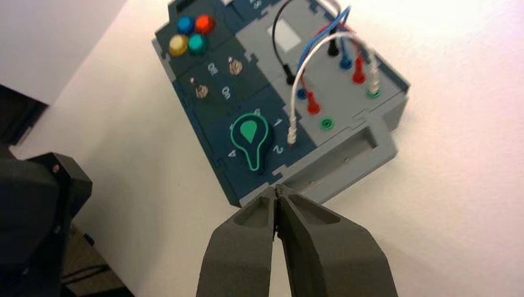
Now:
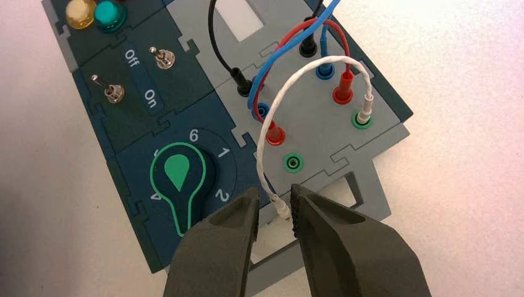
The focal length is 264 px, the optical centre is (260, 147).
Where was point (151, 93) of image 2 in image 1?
[226, 89]
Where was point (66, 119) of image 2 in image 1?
[155, 124]
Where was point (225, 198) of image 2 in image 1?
[280, 151]
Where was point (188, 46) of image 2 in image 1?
[250, 58]
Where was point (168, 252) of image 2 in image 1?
[242, 188]
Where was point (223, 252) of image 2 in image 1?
on the gripper
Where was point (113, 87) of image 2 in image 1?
[201, 87]
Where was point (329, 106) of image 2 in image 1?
[350, 86]
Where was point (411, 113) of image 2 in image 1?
[409, 84]
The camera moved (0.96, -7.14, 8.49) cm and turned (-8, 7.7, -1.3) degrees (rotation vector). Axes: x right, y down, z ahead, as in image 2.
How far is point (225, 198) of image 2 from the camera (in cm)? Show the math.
Match in image 1: (280, 151)
Lens distortion: small
With the camera's turn undone = (280, 151) rotated by (8, -7.7, 1.3) degrees = (245, 114)
Parallax in y = 114 - 198 = -84 px
Pixels from centre = 114 - 147 = -33 px
Depth = (focal length * move down - pixels from centre * move ahead) / parallax = (264 * (-7.14) - (-33) * 8.49) / (-84) = (-1884.96 - (-280.17)) / (-84) = -1604.79 / (-84) = 19.1 cm
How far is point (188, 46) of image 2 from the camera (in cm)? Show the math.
Match in image 1: (250, 58)
Lens distortion: small
With the camera's turn undone = (250, 58) rotated by (8, -7.7, 1.3) degrees = (215, 12)
Parallax in y = 12 - 46 = -34 px
Pixels from centre = 12 - 147 = -135 px
Depth = (focal length * move down - pixels from centre * move ahead) / parallax = (264 * (-7.14) - (-135) * 8.49) / (-34) = (-1884.96 - (-1146.15)) / (-34) = -738.81 / (-34) = 21.7 cm
